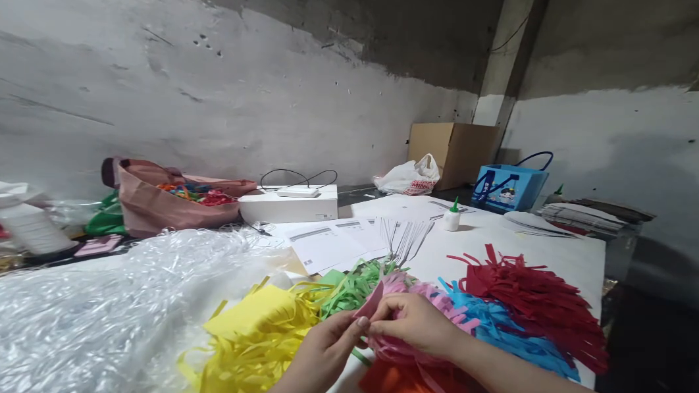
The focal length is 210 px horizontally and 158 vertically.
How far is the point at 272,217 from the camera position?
2.729ft

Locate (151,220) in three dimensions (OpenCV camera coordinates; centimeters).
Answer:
(-58.8, 9.9, 70.9)

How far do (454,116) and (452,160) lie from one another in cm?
60.5

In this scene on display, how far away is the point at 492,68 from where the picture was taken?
1.359m

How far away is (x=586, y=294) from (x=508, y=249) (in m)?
0.214

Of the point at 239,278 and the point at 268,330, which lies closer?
the point at 268,330

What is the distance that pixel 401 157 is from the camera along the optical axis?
53.72 inches

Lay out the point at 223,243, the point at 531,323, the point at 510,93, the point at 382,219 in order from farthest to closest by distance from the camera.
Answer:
the point at 510,93
the point at 382,219
the point at 223,243
the point at 531,323

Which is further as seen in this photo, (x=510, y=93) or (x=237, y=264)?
(x=510, y=93)

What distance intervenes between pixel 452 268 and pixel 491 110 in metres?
1.658

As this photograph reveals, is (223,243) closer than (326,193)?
Yes

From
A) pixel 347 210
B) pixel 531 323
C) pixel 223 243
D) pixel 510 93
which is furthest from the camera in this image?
pixel 510 93

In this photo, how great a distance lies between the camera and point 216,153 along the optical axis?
0.920 metres

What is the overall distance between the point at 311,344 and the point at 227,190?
0.751 m

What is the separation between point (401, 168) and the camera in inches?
45.35

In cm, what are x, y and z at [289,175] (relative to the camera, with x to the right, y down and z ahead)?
(-28.5, -13.4, 108.0)

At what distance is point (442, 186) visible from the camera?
1.309 m

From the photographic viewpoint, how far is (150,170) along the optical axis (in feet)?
2.491

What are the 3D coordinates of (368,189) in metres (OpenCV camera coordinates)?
(0.120, -0.053, 1.266)

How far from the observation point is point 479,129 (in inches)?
46.53

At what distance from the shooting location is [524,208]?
92.6 cm

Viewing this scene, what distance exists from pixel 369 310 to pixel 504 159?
6.291 feet

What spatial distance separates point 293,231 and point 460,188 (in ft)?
4.117
